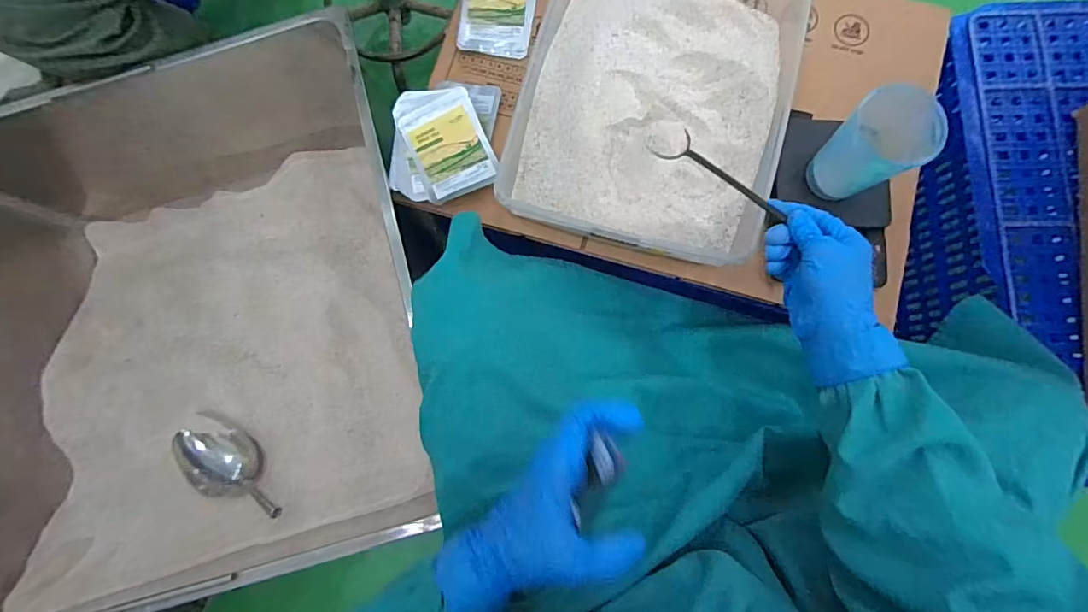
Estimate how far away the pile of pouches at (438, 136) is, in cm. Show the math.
Edge pixels: (444, 84), (444, 202)
Real size ≈ 14.0 cm
Apparent size = 202 - 84 = 118 px
Focal length ≈ 490 px
Depth = focal length × real size / apparent size = 490 × 14.0 / 118 = 58.1 cm
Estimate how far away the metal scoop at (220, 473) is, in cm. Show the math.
Edge pixels: (176, 432), (280, 515)
Real size ≈ 19.7 cm
Apparent size = √((280 - 176)² + (515 - 432)²) = 133 px
Depth = focal length × real size / apparent size = 490 × 19.7 / 133 = 72.6 cm
